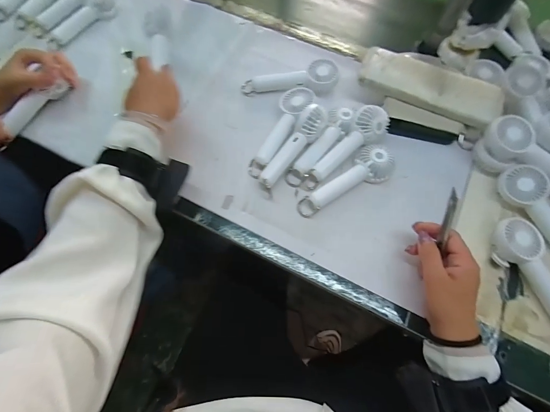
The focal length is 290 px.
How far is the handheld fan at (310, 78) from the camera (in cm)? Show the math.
Opposite edges: (246, 80), (338, 79)
Actual span ≈ 15.9 cm
Apparent span = √((338 - 246)² + (80 - 79)²) = 92 px
Distance = focal length × actual span / apparent span = 290 × 15.9 / 92 = 50.1 cm
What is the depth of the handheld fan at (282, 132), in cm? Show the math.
Opposite edges: (310, 89), (248, 173)
Actual span ≈ 16.5 cm
Apparent span = √((310 - 248)² + (173 - 89)²) = 104 px
Distance = focal length × actual span / apparent span = 290 × 16.5 / 104 = 46.0 cm
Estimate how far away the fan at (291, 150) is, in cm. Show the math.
Opposite edges: (321, 106), (266, 189)
Actual span ≈ 14.9 cm
Apparent span = √((321 - 266)² + (189 - 106)²) = 100 px
Distance = focal length × actual span / apparent span = 290 × 14.9 / 100 = 43.2 cm
